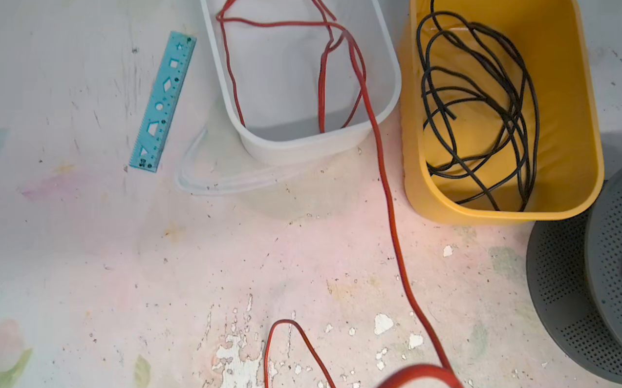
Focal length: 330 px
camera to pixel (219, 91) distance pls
38.8 cm
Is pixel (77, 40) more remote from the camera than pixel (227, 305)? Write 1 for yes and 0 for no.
1
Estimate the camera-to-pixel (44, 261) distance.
30.3 cm
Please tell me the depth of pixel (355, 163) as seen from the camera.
37.8 cm
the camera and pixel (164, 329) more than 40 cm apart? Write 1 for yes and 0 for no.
0
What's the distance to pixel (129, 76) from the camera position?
38.1 cm
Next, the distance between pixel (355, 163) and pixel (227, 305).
19.8 cm
